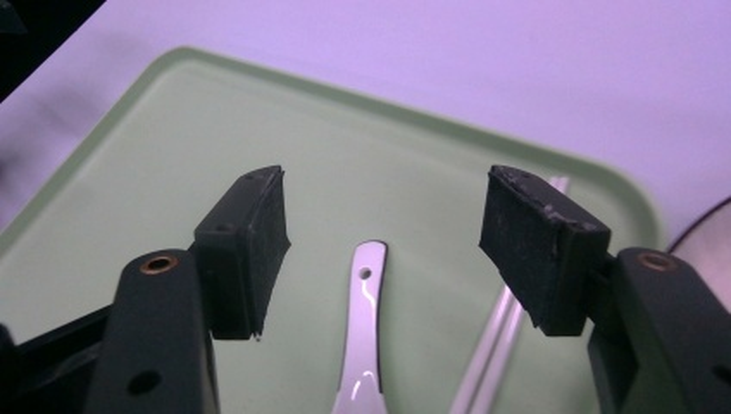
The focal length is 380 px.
Query: How far off is the tray at x=173, y=137 from whoever took this picture?
Result: Looks like 28.6 cm.
Query: I'm trying to figure out if the surface at x=138, y=345 or the surface at x=661, y=142 is closer to the camera. Which?
Result: That's the surface at x=138, y=345.
Query: Can you measure the surface at x=528, y=126 to the tray at x=173, y=137?
Result: My estimate is 24.9 cm.
Query: Depth-wise, the surface at x=409, y=185 or the surface at x=162, y=123: which comes first?
Result: It looks like the surface at x=409, y=185 is nearer.
Query: What distance separates the surface at x=459, y=43 from the camera?
Result: It's about 23.4 cm away.
Query: Need depth of the surface at x=664, y=68 from the camera.
Result: It's about 18.3 cm away.
Query: What's the z-distance of the surface at x=528, y=126 from the camera?
Result: It's 19.3 cm away.
